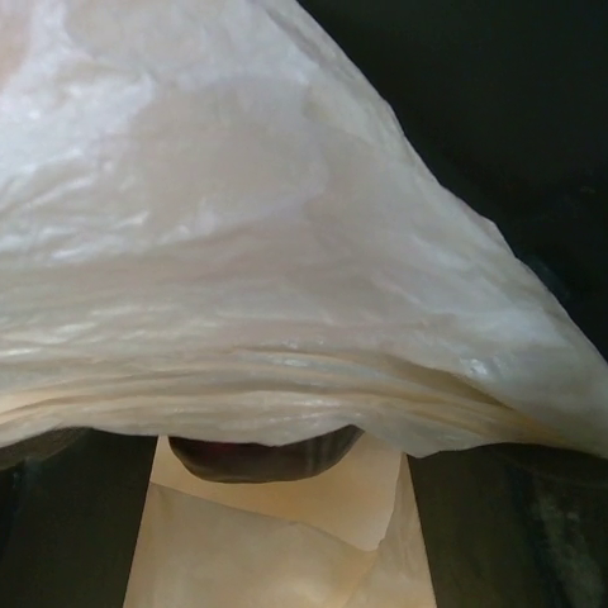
Is the bag located at (170, 224) further left than the gripper is? Return a boolean. true
Estimate depth: the bag located at (170, 224). Give it in inches. 2.7 inches
